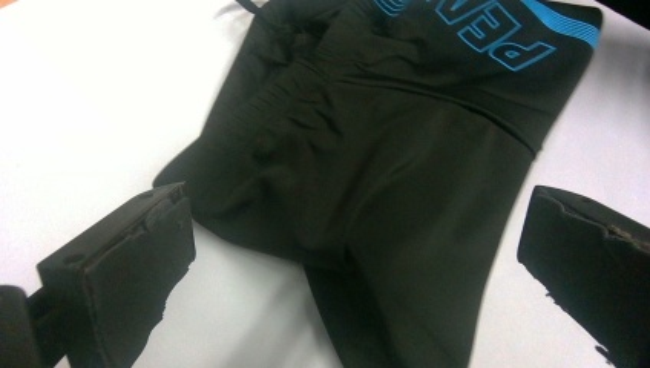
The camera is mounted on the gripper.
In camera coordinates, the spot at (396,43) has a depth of two hundred sixty-nine millimetres.
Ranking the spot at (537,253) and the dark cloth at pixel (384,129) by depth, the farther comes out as the dark cloth at pixel (384,129).
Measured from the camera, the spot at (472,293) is one hundred ninety-nine millimetres away.
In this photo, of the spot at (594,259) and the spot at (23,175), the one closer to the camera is the spot at (594,259).
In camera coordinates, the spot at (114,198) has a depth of one hundred ninety millimetres.
